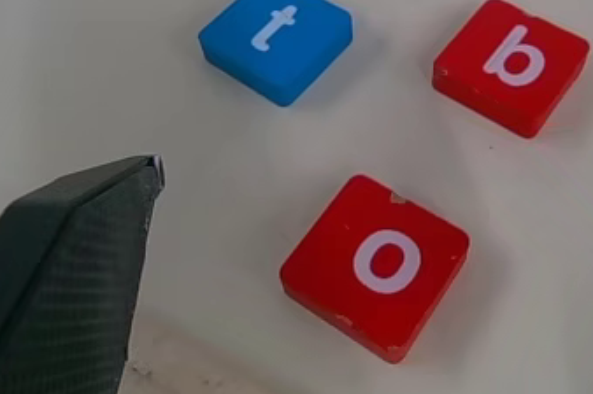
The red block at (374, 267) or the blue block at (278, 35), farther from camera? blue block
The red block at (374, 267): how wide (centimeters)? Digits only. 3.2
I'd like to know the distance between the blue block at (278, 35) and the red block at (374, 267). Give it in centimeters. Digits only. 7.5
